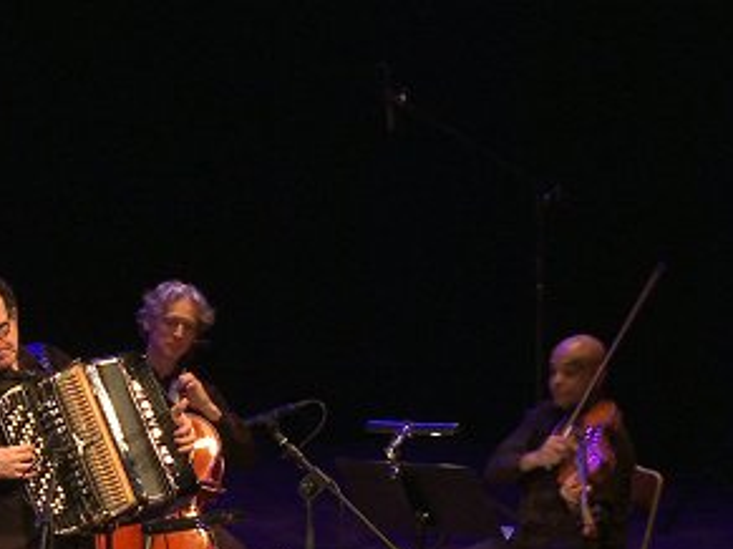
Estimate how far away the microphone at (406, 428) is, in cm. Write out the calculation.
Edges: (363, 427), (458, 431)
Physical size parallel to the image plane ~ 33.5 cm
Apparent size = sqrt((458 - 363)**2 + (431 - 427)**2) = 95 px
Focal length ~ 4420 px
Distance from the camera = focal length * physical size / apparent size = 4420 * 33.5 / 95 = 1558.6 cm
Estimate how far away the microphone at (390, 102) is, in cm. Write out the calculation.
Edges: (388, 63), (393, 133)
Physical size parallel to the image plane ~ 30.2 cm
Apparent size = sqrt((393 - 388)**2 + (133 - 63)**2) = 70 px
Distance from the camera = focal length * physical size / apparent size = 4420 * 30.2 / 70 = 1906.9 cm
